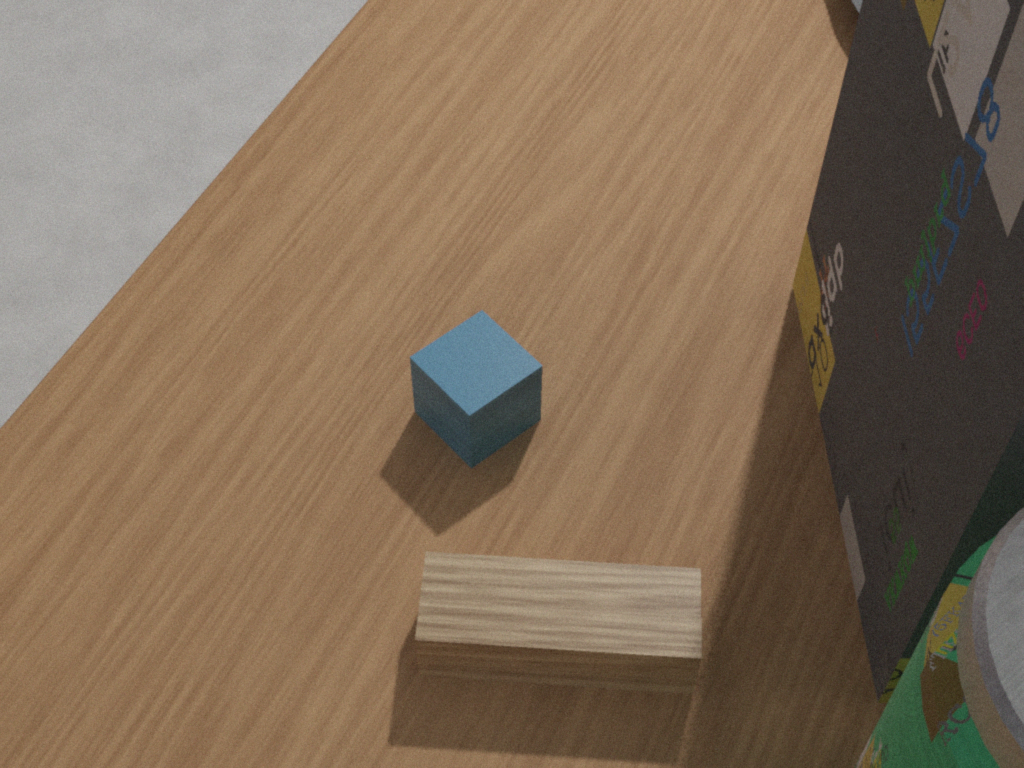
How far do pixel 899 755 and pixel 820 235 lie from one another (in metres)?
0.201

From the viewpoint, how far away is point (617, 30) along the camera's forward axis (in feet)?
1.881

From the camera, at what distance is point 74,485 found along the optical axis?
1.457 feet

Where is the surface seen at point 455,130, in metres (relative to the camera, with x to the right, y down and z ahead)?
(-0.021, -0.096, 0.539)

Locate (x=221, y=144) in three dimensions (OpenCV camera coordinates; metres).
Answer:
(-0.323, -0.267, 1.590)

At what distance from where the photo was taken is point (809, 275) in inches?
18.38

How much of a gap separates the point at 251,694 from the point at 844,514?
0.599 ft

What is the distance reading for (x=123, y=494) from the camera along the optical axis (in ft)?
1.451

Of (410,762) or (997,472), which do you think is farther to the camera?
(410,762)

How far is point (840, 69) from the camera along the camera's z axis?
560 mm

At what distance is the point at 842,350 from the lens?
42.8cm

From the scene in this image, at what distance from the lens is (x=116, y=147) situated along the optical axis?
62.48 inches

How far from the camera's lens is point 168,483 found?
0.445 m

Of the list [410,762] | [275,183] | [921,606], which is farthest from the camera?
[275,183]

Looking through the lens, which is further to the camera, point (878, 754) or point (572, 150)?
point (572, 150)

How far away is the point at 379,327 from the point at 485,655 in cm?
13.5

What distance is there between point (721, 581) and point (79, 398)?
8.40 inches
